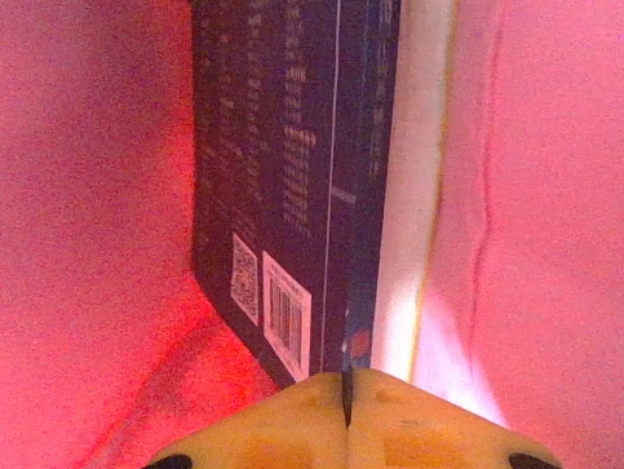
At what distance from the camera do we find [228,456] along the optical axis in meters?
0.067

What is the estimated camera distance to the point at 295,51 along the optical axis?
0.098 metres

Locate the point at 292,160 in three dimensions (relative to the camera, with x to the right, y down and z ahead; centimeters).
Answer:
(-0.4, -1.5, 10.6)

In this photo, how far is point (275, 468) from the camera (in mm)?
73

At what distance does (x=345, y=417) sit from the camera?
2.87 inches

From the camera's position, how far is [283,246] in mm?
116

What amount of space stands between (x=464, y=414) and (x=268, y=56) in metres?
0.081

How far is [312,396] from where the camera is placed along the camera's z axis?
0.081m

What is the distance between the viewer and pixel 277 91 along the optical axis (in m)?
0.108

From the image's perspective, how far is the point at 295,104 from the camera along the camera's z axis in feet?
0.333

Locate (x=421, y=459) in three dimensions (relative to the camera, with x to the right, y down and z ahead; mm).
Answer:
(15, 31, 72)

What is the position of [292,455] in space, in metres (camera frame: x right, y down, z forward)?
(-0.003, 0.031, 0.072)

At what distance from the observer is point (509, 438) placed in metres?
0.066
